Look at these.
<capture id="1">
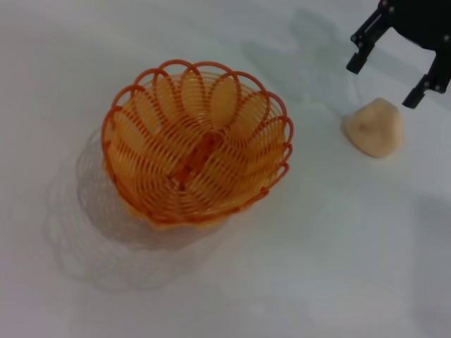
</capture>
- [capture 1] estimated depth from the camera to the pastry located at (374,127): 43 cm
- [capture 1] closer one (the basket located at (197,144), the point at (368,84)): the basket located at (197,144)
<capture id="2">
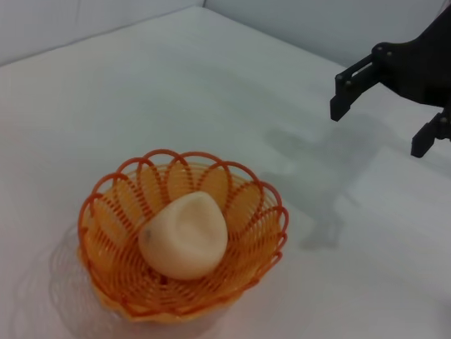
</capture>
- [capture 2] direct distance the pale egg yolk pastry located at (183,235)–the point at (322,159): 28 cm
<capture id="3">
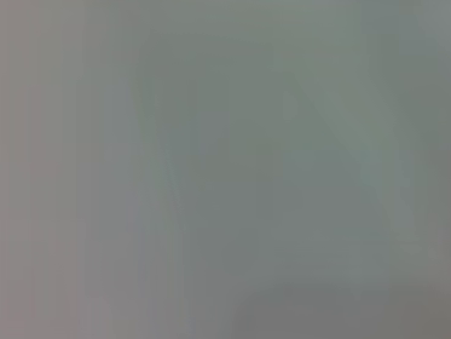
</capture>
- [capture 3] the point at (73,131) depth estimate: 26 cm
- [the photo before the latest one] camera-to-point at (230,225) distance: 40 cm
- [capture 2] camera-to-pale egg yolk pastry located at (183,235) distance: 33 cm
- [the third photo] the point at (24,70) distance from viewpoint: 27 cm
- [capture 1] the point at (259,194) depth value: 28 cm
